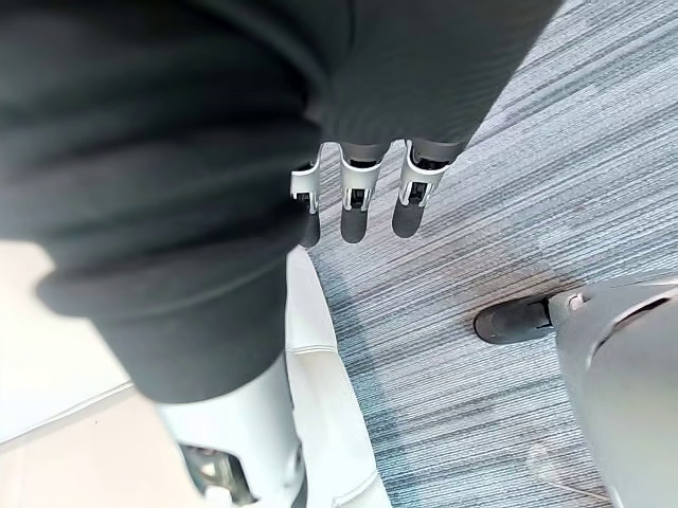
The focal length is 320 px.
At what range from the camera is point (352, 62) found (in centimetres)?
6.5

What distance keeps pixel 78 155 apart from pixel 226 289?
1.16 inches

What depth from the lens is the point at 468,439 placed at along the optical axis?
0.538 meters

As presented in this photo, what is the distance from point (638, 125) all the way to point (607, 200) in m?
0.130

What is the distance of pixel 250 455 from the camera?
0.240 ft

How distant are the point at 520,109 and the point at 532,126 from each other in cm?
3.9

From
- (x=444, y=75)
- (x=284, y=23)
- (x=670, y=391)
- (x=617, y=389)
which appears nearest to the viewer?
(x=284, y=23)

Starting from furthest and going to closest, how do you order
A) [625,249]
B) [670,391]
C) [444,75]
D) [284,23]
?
[625,249] > [670,391] > [444,75] > [284,23]

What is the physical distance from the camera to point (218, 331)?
6.1cm

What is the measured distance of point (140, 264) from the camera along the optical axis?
5.3 centimetres

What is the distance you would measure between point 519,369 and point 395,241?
301mm

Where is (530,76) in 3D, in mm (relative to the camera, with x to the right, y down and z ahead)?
(357, -341, 569)

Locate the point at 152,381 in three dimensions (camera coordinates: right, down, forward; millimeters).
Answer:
(-35, 22, 62)

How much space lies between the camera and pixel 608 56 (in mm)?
525

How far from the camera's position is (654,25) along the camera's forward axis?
1.654 feet

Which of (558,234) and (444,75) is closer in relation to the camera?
(444,75)

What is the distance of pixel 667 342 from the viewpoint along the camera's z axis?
158 millimetres

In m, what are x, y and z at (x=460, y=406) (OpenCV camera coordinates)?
(0.222, 0.241, 0.549)

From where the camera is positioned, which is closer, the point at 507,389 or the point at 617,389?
the point at 617,389

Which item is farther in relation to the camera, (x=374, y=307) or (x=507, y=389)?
(x=374, y=307)

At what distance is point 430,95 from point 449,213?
0.553 m

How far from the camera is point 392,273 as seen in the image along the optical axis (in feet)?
2.034

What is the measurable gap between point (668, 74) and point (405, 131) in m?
0.705
